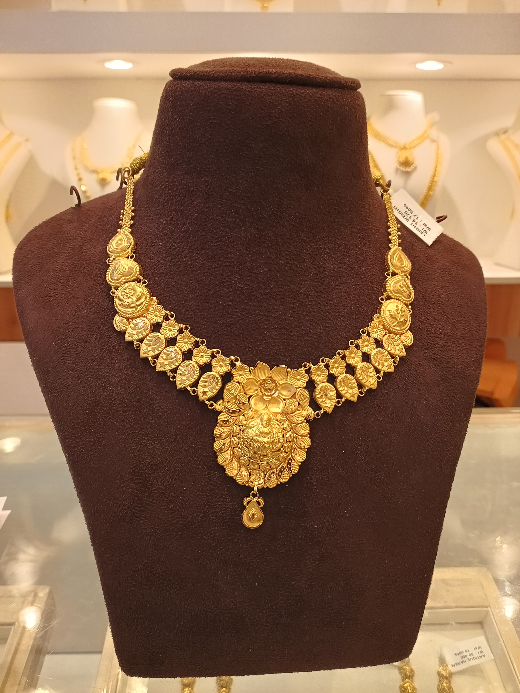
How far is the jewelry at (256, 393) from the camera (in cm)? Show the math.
Edges: (143, 154), (256, 527)
Actual span ≈ 20.9 cm
Span in pixels = √((256 − 143)² + (527 − 154)²) = 390 px
Focal length ≈ 540 px
Distance from the camera = focal length × actual span ÷ span in pixels = 540 × 20.9 ÷ 390 = 28.9 cm
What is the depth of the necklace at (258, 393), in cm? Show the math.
Edges: (144, 154), (258, 526)
Actual span ≈ 20.9 cm
Span in pixels = √((258 − 144)² + (526 − 154)²) = 389 px
Distance from the camera = focal length × actual span ÷ span in pixels = 540 × 20.9 ÷ 389 = 29.0 cm
